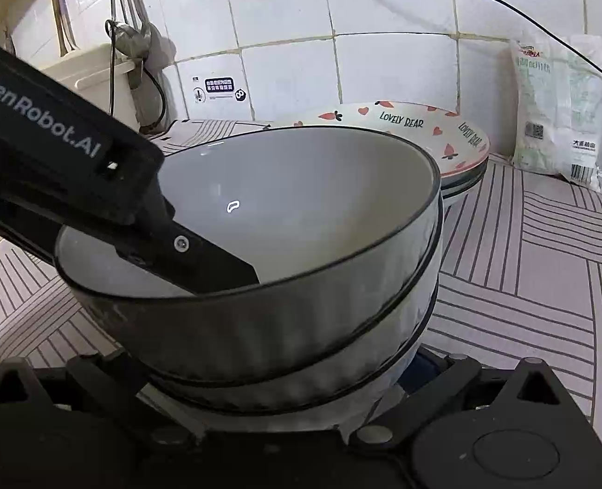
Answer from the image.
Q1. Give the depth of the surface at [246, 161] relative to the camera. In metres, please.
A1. approx. 0.15 meters

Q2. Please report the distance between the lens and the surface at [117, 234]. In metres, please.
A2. approx. 0.09 meters

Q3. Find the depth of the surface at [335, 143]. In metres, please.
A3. approx. 0.14 meters

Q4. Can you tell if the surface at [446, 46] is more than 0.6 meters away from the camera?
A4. no

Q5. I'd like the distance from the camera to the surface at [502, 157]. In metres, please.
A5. approx. 0.32 meters

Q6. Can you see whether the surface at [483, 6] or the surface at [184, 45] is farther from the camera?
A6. the surface at [184, 45]

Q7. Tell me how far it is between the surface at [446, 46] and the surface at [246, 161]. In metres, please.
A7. approx. 0.29 meters

